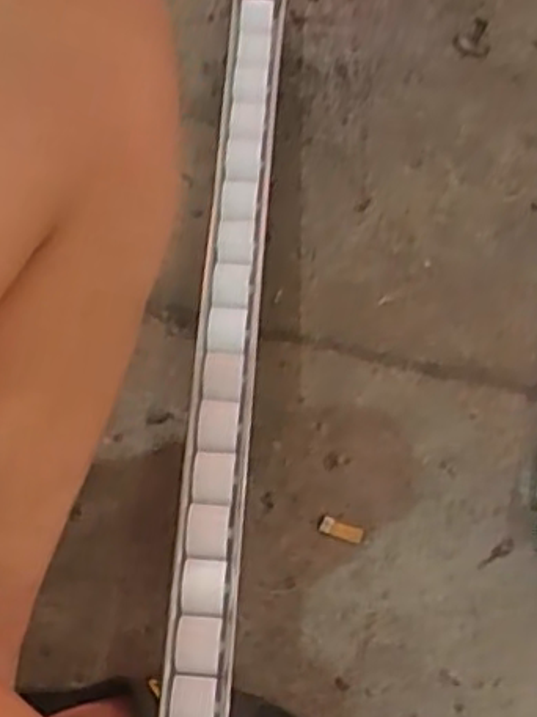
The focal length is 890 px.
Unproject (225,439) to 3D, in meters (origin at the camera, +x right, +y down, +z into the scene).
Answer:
(-0.028, 0.054, 0.571)

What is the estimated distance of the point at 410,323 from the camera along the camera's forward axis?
721 millimetres

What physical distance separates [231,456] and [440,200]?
0.32m

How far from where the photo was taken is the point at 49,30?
318 mm

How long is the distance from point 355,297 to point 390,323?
1.31 inches

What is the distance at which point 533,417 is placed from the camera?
27.21 inches

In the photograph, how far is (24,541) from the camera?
16.10 inches

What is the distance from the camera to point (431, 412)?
689mm

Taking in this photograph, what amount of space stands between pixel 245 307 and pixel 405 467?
17.1 centimetres

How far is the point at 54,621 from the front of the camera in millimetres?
605

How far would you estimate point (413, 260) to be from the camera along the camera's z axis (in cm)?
74.3

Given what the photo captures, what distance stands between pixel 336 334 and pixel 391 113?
0.685ft

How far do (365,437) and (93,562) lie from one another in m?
0.22

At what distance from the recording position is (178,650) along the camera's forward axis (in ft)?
1.63

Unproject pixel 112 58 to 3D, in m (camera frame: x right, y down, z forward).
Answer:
(-0.055, -0.099, 0.329)

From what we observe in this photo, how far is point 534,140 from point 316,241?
0.21m

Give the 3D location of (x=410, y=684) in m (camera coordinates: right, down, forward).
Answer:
(0.100, 0.229, 0.599)

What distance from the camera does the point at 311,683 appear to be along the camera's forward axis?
0.59 metres
